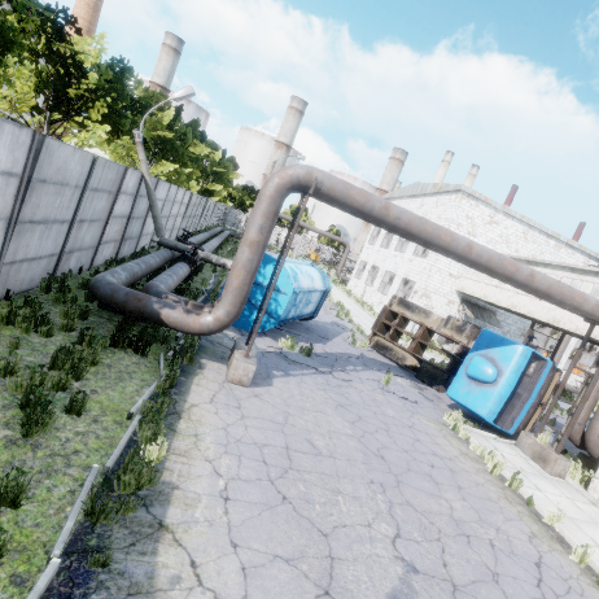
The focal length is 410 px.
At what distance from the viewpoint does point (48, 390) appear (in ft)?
23.3

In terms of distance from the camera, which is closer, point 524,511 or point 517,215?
point 524,511

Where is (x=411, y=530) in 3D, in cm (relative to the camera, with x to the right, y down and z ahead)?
(189, 388, 661)

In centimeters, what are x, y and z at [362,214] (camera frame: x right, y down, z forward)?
(154, -200, 984)

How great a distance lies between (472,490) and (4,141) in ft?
37.9

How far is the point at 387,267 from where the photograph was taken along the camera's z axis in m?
37.7

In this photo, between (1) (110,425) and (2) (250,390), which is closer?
(1) (110,425)

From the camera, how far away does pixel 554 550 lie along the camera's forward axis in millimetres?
7523

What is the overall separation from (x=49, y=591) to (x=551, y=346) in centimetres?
3023

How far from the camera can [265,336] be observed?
14.9m

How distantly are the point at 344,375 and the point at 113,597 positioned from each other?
10.4m

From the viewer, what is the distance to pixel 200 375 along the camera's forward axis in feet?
32.2

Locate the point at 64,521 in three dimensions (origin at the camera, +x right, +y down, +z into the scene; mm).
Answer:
(-2528, 2434, 4725)

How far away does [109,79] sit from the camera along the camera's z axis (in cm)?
2119

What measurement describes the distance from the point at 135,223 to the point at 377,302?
22991 millimetres

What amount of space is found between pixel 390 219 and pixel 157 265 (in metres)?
8.54

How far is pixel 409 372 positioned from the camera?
715 inches

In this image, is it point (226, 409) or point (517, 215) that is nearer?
point (226, 409)

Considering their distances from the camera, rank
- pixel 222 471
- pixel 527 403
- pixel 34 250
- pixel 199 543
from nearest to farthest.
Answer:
pixel 199 543
pixel 222 471
pixel 34 250
pixel 527 403

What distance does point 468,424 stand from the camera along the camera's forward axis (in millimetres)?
13204

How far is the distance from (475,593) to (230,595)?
12.1 ft

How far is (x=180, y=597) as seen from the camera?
4251 mm

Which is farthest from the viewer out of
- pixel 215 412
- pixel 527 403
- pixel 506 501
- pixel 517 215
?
pixel 517 215
